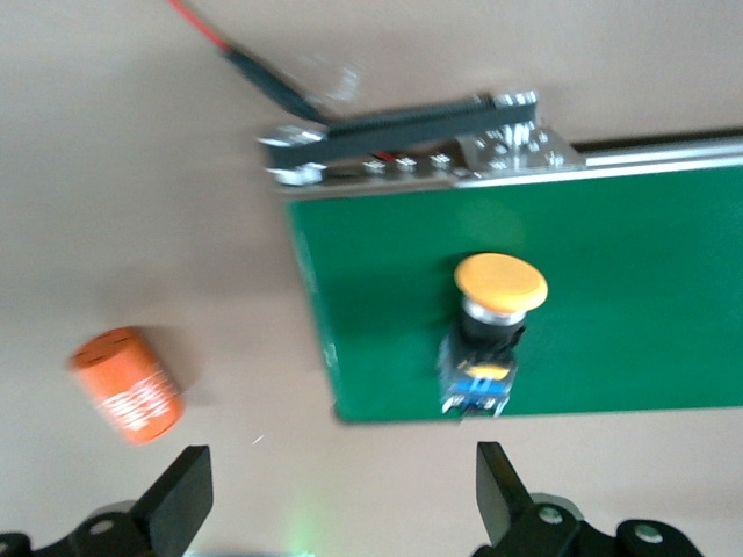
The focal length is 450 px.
Q1. What is the vector from the point where the gripper's fingertips close together to the yellow-capped button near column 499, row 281? Camera axes: x forward, y left, z up. Unit: centimetres.
A1. [3.7, -6.6, 6.3]

Q2. Compute the offset of the orange cylinder from the fingertips (where they meet when closed) in the camera frame, x forward, y left, z up, in centimetres.
A2. [14.7, 16.9, 0.3]

